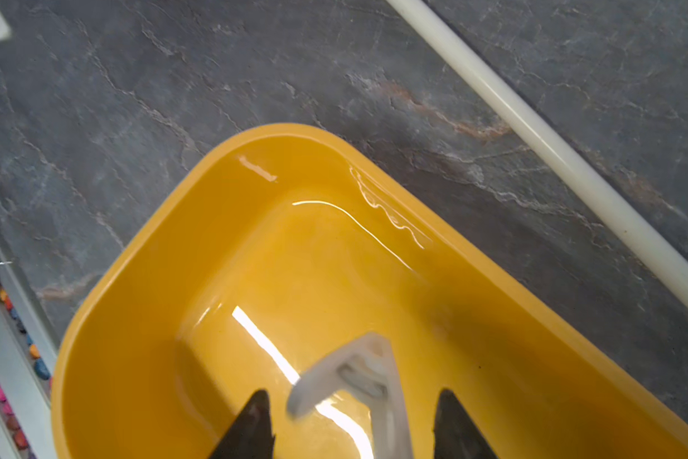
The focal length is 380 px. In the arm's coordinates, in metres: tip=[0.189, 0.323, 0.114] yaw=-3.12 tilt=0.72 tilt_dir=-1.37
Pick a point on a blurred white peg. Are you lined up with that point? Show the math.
Blurred white peg: at (367, 397)
Spot straight below the gripper: (381, 357)
Offset right in the picture ~ -0.006 m
Offset up in the picture ~ -0.019 m
Picture right, in the arm's axes = (cos(yaw), sin(yaw)) = (cos(-3.12), sin(-3.12)) = (-1.000, -0.022)
Picture up, in the arm's axes = (-sin(yaw), cos(yaw)) = (0.022, -1.000)
Move = offset right * picture right + offset up * picture up = -0.006 * (-1.000, -0.022) + (-0.019) * (0.022, -1.000) = (0.006, 0.019) m
Goal = tip + move = (0.189, 0.323) + (0.006, 0.019) = (0.195, 0.342) m
Distance to move = sqrt(0.006**2 + 0.019**2) = 0.01992 m
Lined up (within 0.02 m)? 0.01992 < 0.02, so yes
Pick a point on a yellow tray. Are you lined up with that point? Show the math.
Yellow tray: at (169, 281)
Spot straight below the gripper: (381, 357)
Offset right in the picture ~ -0.104 m
Offset up in the picture ~ 0.033 m
Picture right, in the arm's axes = (cos(yaw), sin(yaw)) = (cos(-3.12), sin(-3.12)) = (-1.000, -0.022)
Picture up, in the arm's axes = (-sin(yaw), cos(yaw)) = (0.022, -1.000)
Move = offset right * picture right + offset up * picture up = -0.104 * (-1.000, -0.022) + 0.033 * (0.022, -1.000) = (0.105, -0.031) m
Goal = tip + move = (0.189, 0.323) + (0.105, -0.031) = (0.294, 0.292) m
Distance to move = sqrt(0.105**2 + (-0.031)**2) = 0.109 m
Lined up (within 0.02 m)? 0.109 >= 0.02, so no
